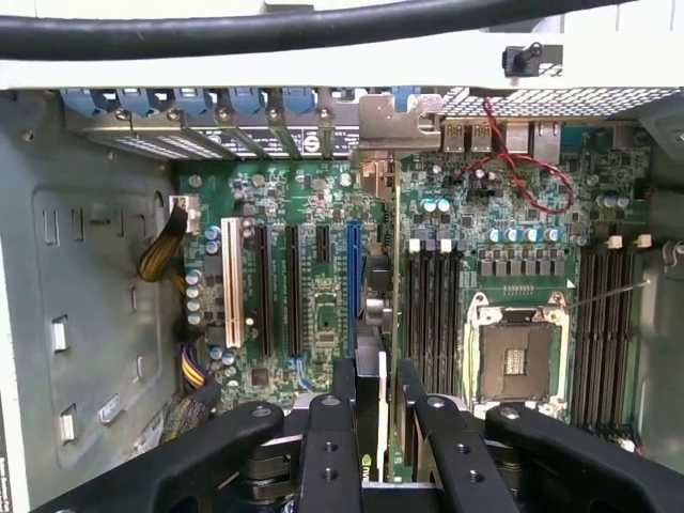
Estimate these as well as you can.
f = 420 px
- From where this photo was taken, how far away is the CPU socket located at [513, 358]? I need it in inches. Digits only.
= 11.8
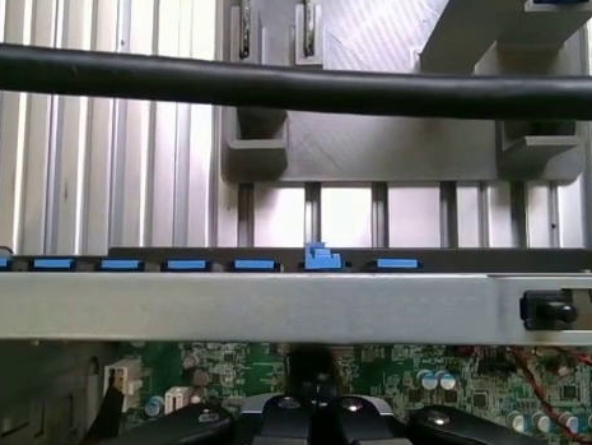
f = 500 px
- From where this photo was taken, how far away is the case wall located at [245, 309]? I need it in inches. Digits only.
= 4.7
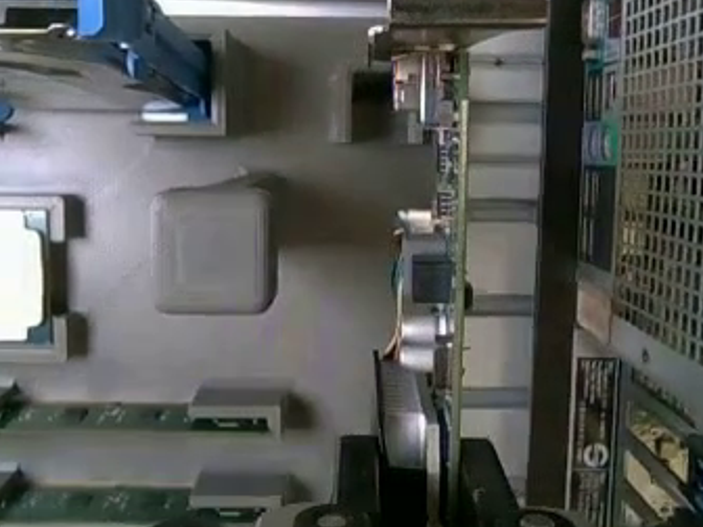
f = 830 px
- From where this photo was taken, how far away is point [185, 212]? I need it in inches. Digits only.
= 7.4
